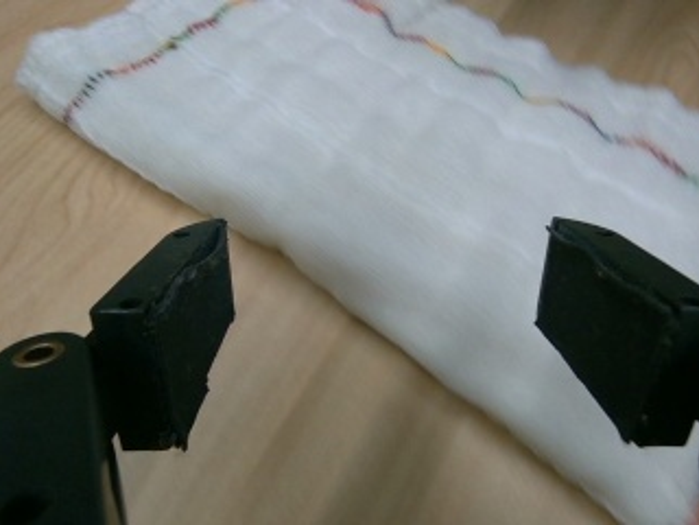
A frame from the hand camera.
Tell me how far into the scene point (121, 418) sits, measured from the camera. Somewhere near 72 mm.
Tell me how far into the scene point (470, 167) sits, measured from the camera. Somewhere near 159 mm.
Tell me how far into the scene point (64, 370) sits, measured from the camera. Somewhere near 64 mm.
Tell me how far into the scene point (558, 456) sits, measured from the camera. Somewhere near 126 mm.
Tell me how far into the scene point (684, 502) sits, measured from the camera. Somewhere near 119 mm.
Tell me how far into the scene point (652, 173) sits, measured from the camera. Somewhere near 170 mm.
